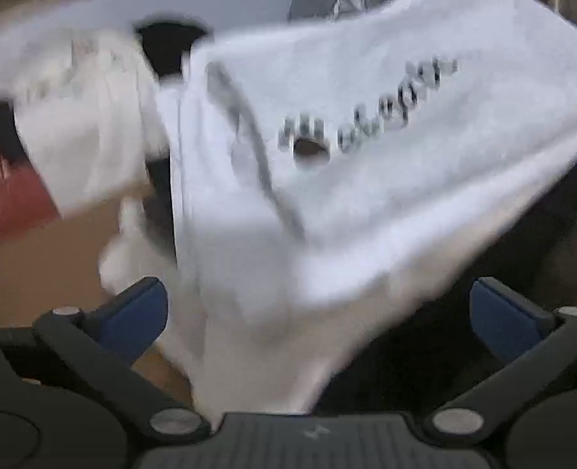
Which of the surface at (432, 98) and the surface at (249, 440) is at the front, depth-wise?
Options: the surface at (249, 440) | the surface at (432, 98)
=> the surface at (249, 440)
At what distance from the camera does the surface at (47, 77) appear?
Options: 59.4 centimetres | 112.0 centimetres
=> 59.4 centimetres
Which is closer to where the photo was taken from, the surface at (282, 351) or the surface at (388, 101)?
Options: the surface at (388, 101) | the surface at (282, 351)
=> the surface at (282, 351)
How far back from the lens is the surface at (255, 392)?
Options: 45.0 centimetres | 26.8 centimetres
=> 26.8 centimetres
